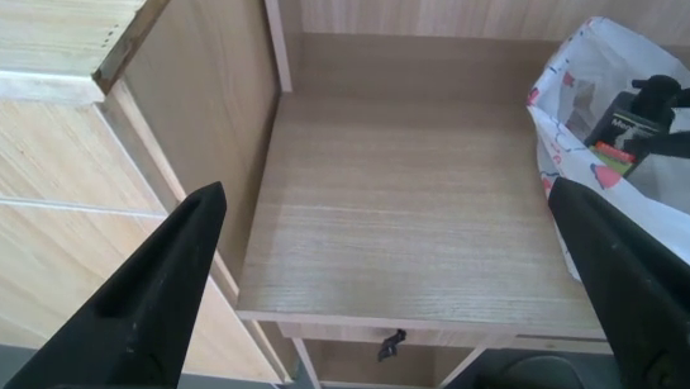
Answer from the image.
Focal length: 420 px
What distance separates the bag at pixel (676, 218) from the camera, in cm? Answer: Looks like 35.5 cm.
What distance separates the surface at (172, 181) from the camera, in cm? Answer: Looks like 34.7 cm.
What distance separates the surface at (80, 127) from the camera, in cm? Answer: Looks like 27.7 cm.
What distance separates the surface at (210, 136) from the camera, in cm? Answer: Looks like 40.4 cm.
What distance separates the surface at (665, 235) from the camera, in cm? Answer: Looks like 36.1 cm.
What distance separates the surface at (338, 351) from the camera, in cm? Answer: Looks like 96.3 cm.
